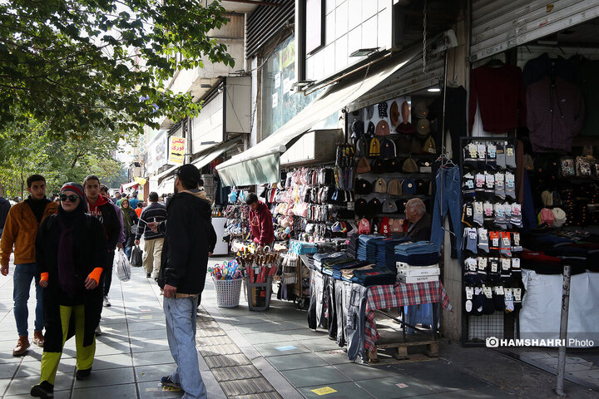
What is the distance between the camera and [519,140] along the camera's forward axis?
6641 mm

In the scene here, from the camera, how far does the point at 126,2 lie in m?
7.19

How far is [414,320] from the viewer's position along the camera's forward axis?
6.61 metres

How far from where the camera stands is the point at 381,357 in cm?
575

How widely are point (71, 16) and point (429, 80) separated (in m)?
4.91

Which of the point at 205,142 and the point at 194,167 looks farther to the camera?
the point at 205,142

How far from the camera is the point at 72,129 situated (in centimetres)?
761

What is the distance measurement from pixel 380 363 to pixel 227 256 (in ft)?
35.1

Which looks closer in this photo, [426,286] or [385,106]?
[426,286]

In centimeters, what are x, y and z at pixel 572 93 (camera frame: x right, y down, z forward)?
(354, -137, 651)

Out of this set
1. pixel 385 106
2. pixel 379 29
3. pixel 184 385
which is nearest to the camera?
pixel 184 385

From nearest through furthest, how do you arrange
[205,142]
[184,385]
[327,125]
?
[184,385]
[327,125]
[205,142]

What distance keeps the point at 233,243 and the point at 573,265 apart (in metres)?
9.33

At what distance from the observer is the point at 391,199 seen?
8992 mm

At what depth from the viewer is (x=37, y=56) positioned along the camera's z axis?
6.98 metres

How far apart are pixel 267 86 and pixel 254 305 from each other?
8891 mm

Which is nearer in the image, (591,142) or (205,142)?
(591,142)

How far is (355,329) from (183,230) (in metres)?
2.31

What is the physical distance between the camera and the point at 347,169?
28.2 feet

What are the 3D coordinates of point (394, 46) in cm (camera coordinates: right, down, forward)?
(128, -206, 676)

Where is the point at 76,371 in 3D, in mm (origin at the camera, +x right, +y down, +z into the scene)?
(-2264, 1748, 5113)

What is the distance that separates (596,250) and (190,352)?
16.1 feet

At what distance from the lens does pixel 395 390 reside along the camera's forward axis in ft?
15.6
